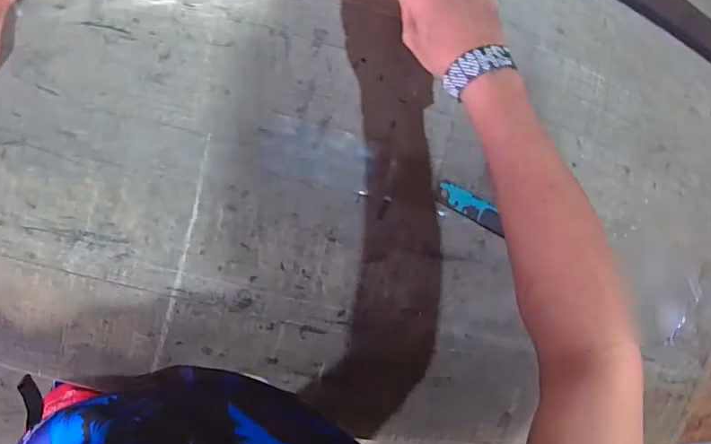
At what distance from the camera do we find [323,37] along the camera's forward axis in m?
0.488

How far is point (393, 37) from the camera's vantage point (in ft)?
1.664

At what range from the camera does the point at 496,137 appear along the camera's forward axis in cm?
41.1

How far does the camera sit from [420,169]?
21.38 inches

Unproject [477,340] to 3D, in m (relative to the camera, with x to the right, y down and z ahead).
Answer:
(0.143, 0.131, 0.606)

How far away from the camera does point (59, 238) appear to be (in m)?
0.447

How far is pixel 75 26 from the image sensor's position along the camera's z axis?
417 millimetres

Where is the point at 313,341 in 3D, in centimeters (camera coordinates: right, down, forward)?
(-4.0, 12.0, 54.7)

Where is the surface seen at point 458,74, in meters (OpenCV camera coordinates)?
(0.085, -0.113, 0.421)

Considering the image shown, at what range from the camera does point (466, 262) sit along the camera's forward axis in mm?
582

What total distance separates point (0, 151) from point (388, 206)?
0.371m

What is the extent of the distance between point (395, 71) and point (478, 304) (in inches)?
10.34

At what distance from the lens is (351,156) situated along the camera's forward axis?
20.45 inches

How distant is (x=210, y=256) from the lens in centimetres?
49.8
